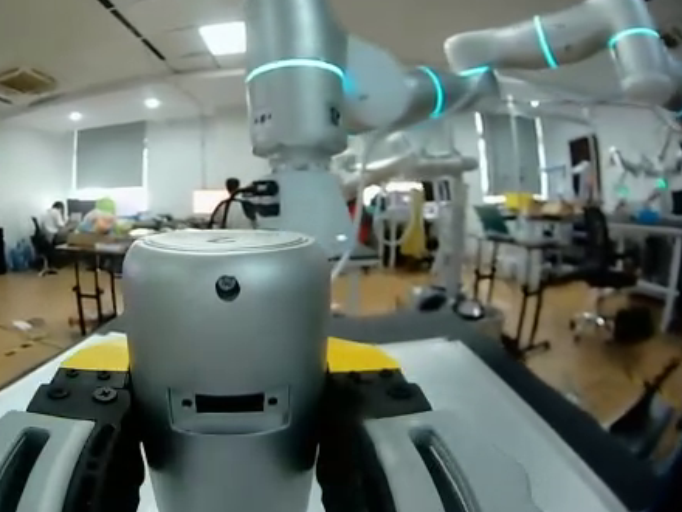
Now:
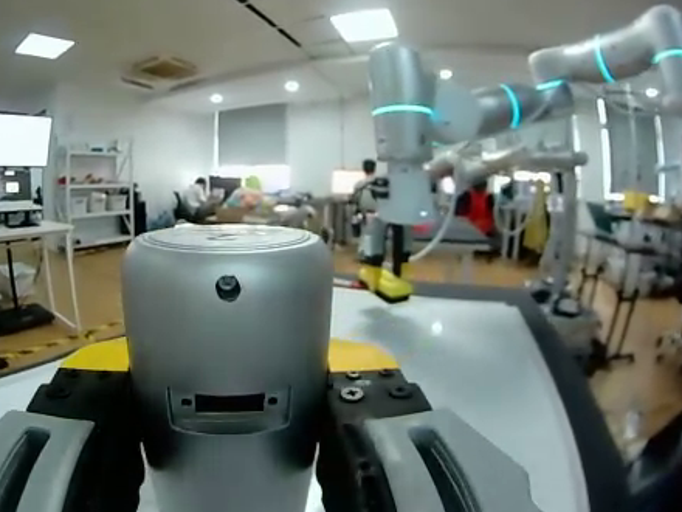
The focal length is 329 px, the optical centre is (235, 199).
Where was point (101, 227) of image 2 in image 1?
out of view
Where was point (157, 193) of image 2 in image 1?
[14, 218]
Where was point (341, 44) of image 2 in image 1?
[207, 57]
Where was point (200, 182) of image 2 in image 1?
[58, 206]
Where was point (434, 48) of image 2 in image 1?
hidden
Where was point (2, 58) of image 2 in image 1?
out of view
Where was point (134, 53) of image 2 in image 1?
out of view
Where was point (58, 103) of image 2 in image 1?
out of view
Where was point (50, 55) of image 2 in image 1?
out of view
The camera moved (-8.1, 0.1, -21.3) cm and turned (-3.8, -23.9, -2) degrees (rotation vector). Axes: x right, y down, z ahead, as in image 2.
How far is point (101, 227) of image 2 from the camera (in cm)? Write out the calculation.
Match in image 1: out of view, so can't triangulate
Depth by eye: about 492.5 cm
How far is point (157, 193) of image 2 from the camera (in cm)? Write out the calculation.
Match in image 1: (14, 218)
Lens distortion: too large to triangulate
Depth by eye: about 574.1 cm
